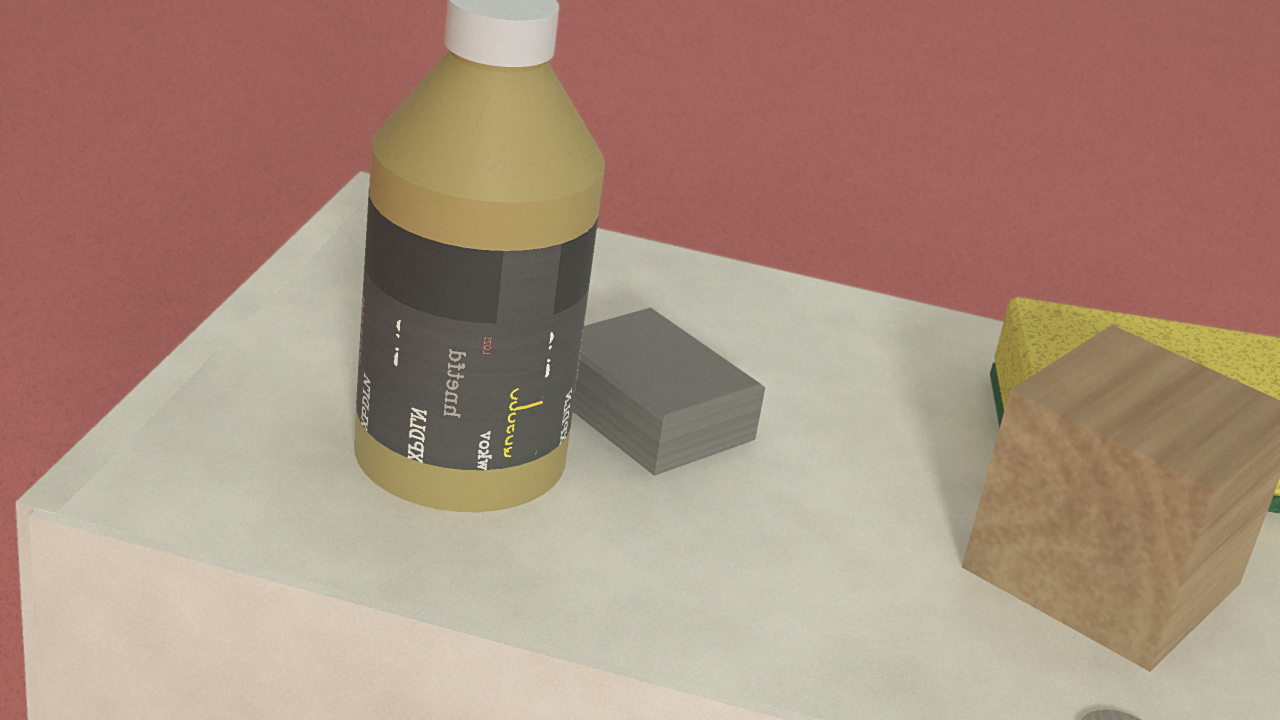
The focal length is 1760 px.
<question>At what distance from the camera does the block near (662, 392) appear?</question>
<answer>~54.8 centimetres</answer>
<question>camera to the bottle near (477, 269) distance pls</question>
<answer>~47.8 centimetres</answer>
<question>Check whether the distance from the camera to the cube near (1126, 492) exceeds 40 centimetres. Answer yes or no.</question>
<answer>yes</answer>
<question>How far is the cube near (1126, 492) away from the bottle near (477, 269)?</question>
<answer>~18.7 centimetres</answer>
<question>Which is closer: the spot at (662, 643), the spot at (859, 461)?</question>
<answer>the spot at (662, 643)</answer>
